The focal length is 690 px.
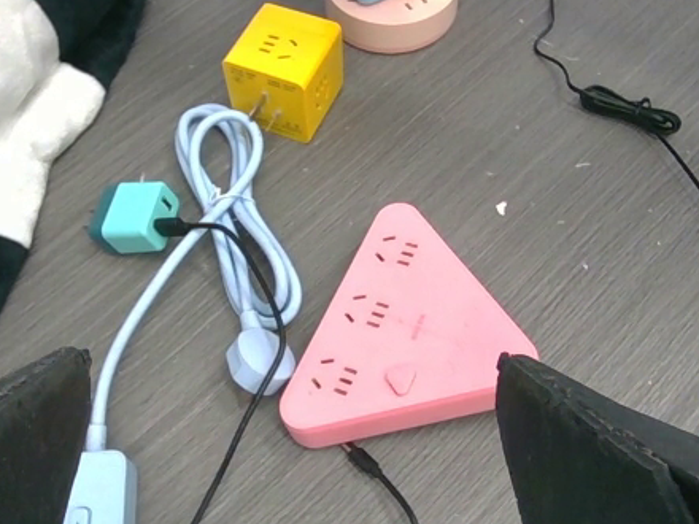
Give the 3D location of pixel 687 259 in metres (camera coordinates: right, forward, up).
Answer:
(0.204, 0.429, 0.001)

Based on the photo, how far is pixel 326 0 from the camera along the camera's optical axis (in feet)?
1.686

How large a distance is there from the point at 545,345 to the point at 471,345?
0.226ft

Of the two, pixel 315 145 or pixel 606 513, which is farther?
pixel 315 145

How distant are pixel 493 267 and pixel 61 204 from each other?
288 millimetres

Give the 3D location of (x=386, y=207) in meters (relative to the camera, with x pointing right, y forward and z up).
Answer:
(0.021, 0.413, 0.032)

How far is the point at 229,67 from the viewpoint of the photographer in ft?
1.443

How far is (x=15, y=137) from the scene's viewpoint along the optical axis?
0.440 m

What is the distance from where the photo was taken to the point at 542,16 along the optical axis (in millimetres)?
531

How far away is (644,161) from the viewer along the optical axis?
18.31 inches

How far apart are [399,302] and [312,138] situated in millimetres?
157

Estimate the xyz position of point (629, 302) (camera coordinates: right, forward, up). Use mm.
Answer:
(165, 415, -24)

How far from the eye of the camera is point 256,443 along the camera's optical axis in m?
0.376

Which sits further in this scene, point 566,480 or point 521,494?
point 521,494

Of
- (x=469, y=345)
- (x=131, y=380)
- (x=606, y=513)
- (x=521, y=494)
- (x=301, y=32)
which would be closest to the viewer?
(x=606, y=513)

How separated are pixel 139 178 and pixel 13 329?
0.424 feet

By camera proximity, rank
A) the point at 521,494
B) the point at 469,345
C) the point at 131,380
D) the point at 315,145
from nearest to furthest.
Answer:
the point at 521,494
the point at 469,345
the point at 131,380
the point at 315,145

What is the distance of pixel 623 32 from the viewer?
1.710 feet

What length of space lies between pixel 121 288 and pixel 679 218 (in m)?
0.352

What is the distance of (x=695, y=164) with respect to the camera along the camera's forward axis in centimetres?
46.3

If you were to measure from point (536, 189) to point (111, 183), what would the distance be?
0.283m

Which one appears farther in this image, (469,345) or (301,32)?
(301,32)

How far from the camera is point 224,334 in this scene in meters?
0.407
